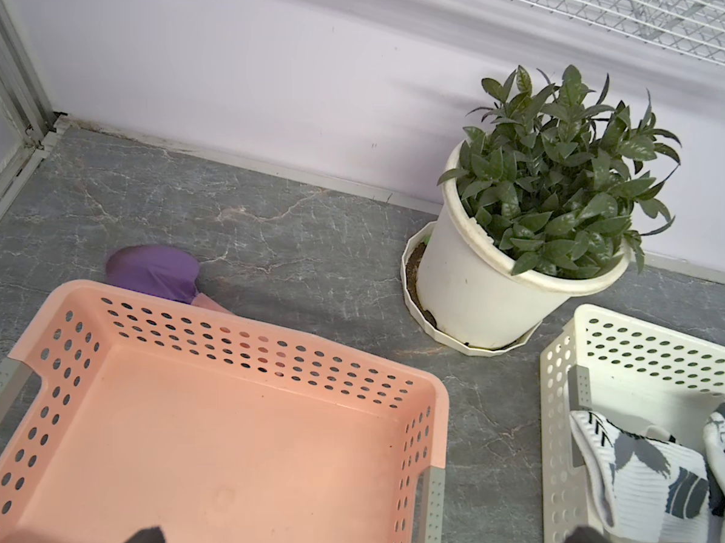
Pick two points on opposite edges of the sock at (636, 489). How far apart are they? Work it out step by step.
Actual size ≈ 7.9 cm
Edge pixels: (631, 539), (643, 437)
Apparent size = √((643 − 631)² + (539 − 437)²) = 103 px
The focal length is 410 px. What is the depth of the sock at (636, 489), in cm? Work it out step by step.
Distance = focal length × actual size / apparent size = 410 × 7.9 / 103 = 31.4 cm
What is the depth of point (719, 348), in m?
0.397
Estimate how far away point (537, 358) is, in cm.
44.7
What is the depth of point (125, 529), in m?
0.301
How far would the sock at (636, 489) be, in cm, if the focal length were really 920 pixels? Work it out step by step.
Distance = focal length × actual size / apparent size = 920 × 7.9 / 103 = 70.6 cm
